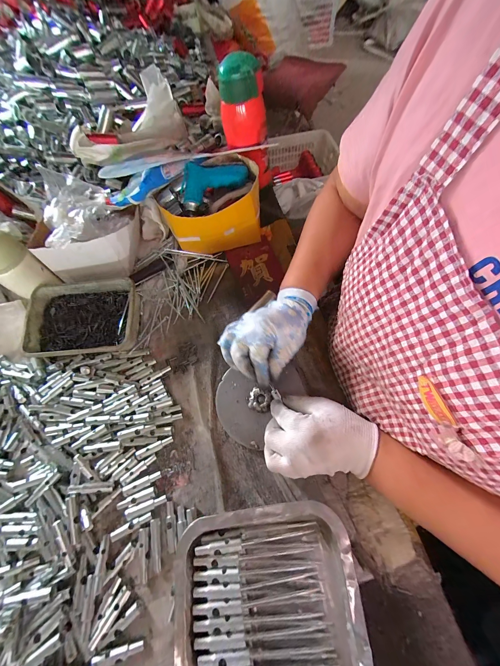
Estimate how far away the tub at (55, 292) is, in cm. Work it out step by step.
Edge pixels: (24, 324), (140, 313)
Real size ≈ 19.2 cm
Apparent size = sqrt((140 - 24)^2 + (324 - 313)^2) = 117 px
Focal length ≈ 240 px
Depth = focal length * real size / apparent size = 240 * 19.2 / 117 = 39.4 cm
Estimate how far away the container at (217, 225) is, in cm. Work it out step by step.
Edge pixels: (165, 223), (258, 169)
Real size ≈ 20.0 cm
Apparent size = sqrt((258 - 165)^2 + (223 - 169)^2) = 108 px
Depth = focal length * real size / apparent size = 240 * 20.0 / 108 = 44.4 cm
